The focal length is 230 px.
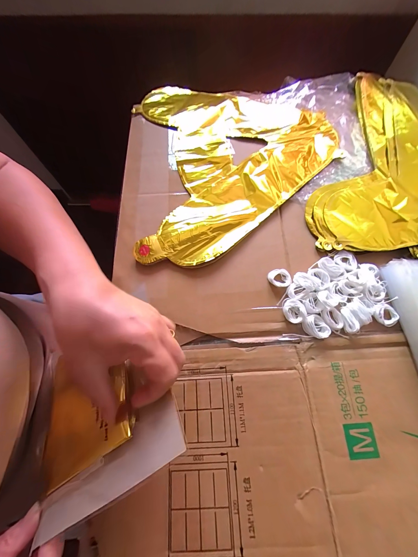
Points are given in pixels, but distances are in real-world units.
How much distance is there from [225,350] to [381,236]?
10.89 inches

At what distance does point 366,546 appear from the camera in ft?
0.72

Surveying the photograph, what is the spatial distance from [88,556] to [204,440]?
15.1 cm

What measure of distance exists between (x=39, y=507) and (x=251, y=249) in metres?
0.35

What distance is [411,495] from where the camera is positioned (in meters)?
0.24

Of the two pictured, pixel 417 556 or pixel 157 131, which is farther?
pixel 157 131

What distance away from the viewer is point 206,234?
1.141 ft

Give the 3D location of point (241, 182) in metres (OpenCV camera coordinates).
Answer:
(0.054, -0.159, 0.382)

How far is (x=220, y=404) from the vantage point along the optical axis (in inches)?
10.65

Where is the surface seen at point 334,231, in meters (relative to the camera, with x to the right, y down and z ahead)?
(0.187, -0.070, 0.343)

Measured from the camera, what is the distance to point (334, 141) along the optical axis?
427 mm

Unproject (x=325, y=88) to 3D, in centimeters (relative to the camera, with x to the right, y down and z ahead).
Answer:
(24.1, -39.4, 48.1)

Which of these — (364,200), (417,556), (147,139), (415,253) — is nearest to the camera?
(417,556)

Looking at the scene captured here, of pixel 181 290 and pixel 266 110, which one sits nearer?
pixel 181 290

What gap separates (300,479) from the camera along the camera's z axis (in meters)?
0.24

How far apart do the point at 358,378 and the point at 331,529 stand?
0.15 m

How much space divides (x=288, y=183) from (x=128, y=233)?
0.27 meters

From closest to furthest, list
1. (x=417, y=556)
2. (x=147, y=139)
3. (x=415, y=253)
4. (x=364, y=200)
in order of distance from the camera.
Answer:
(x=417, y=556), (x=415, y=253), (x=364, y=200), (x=147, y=139)

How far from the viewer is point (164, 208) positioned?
37.2 centimetres

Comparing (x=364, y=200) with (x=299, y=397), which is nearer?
(x=299, y=397)

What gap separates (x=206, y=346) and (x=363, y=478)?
0.21 metres

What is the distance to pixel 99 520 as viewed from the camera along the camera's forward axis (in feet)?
0.78

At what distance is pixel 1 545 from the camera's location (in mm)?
186
